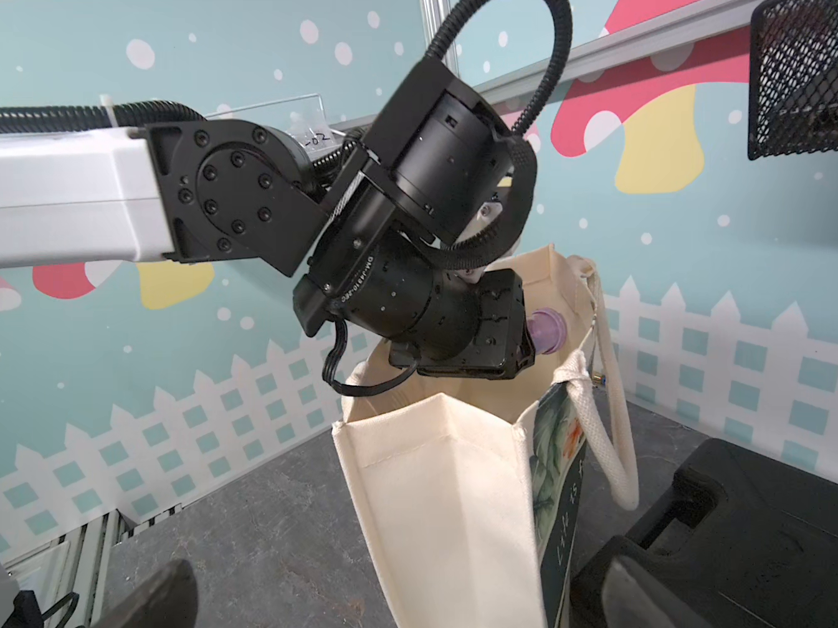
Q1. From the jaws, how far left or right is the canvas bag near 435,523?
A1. Roughly 0.8 inches to the right for the canvas bag near 435,523.

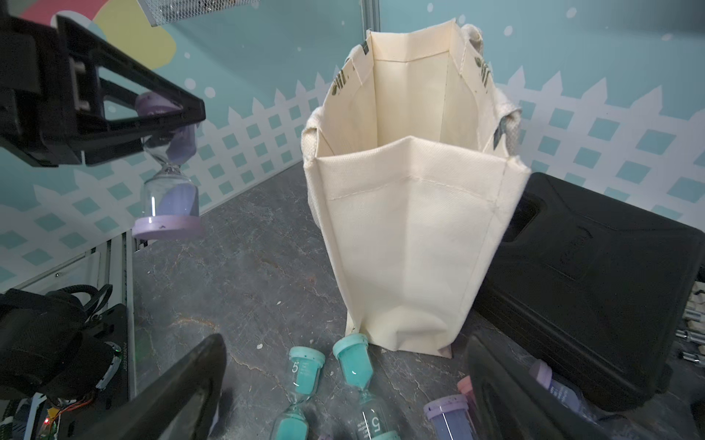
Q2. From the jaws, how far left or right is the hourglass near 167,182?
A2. Roughly 5.3 inches to the left for the hourglass near 167,182.

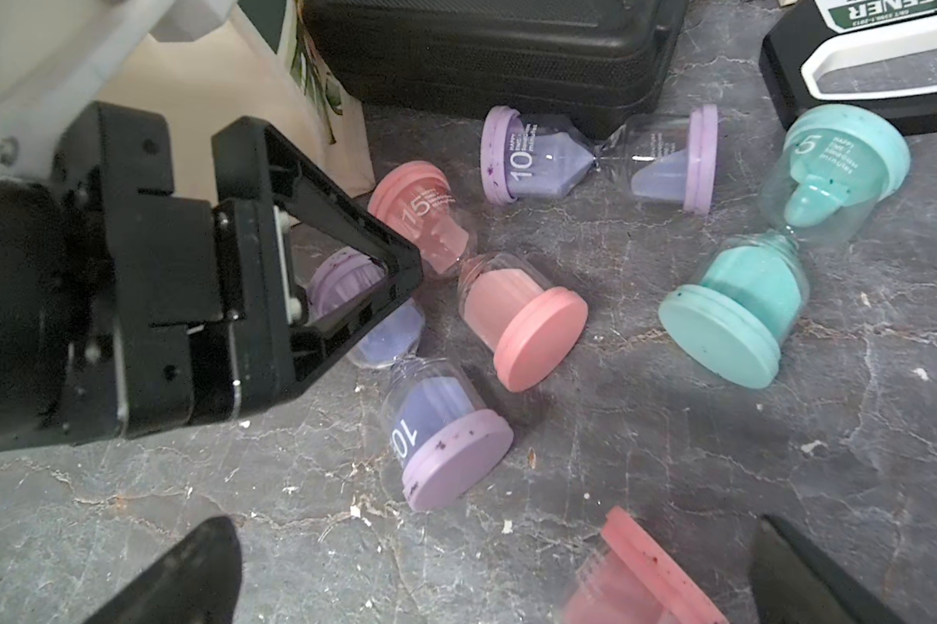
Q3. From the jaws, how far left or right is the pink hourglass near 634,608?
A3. Roughly 1.5 inches to the right for the pink hourglass near 634,608.

